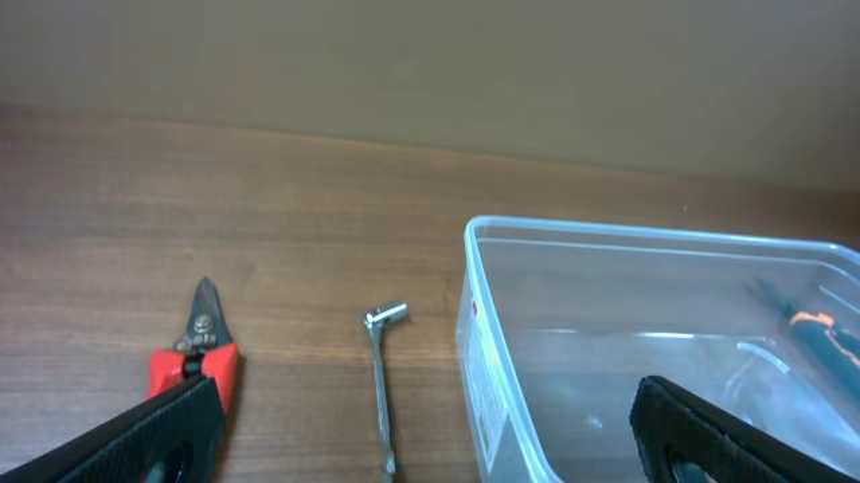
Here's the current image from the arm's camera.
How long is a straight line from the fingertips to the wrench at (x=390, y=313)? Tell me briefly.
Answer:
Something like 9.2 inches.
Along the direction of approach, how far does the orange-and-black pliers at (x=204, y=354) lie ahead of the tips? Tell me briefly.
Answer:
5.6 inches in the pointing direction.
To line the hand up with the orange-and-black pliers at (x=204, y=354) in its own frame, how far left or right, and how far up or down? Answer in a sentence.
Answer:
Shift 5.6 inches left and 4.4 inches down.
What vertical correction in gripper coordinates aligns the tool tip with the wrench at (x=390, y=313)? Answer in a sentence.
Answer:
Move 4.7 inches down.
